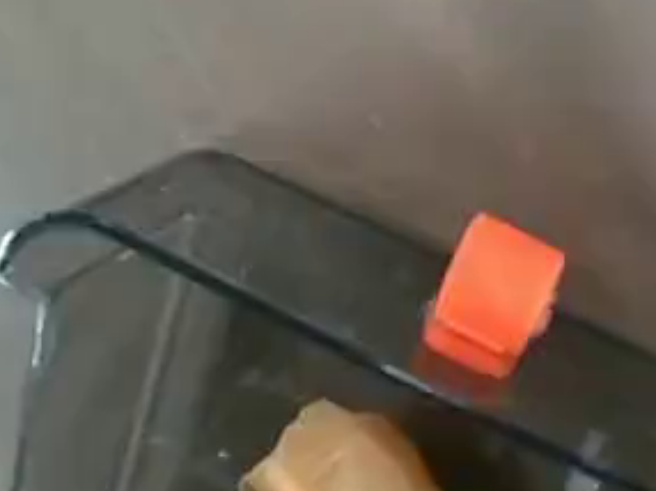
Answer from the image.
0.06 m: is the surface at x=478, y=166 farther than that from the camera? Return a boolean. true
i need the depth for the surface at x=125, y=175 0.177 m
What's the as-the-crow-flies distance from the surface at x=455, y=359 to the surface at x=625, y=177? 0.041 m
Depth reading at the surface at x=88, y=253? 0.187 m
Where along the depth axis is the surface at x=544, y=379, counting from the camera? 0.134 m
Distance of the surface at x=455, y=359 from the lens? 0.127 m
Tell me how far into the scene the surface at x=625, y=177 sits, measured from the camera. 0.138 m
